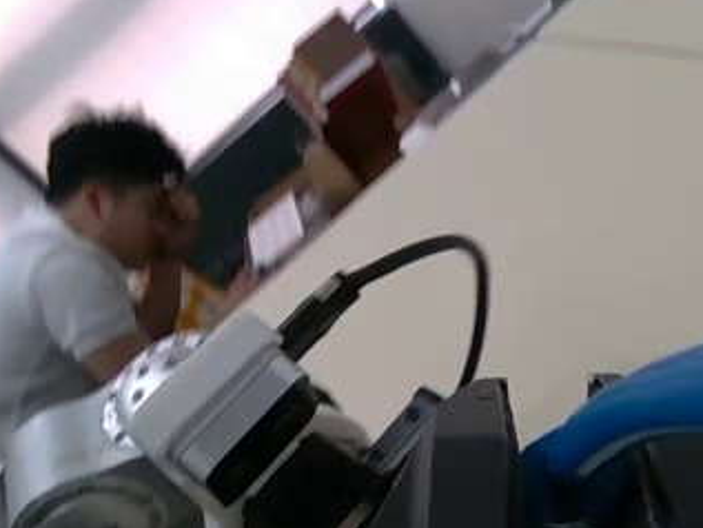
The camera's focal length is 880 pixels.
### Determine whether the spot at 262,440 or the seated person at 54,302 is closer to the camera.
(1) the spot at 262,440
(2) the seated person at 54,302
1

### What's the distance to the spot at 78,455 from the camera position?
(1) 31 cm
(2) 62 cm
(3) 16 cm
1

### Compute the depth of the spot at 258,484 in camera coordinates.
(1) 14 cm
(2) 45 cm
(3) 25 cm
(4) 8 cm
3

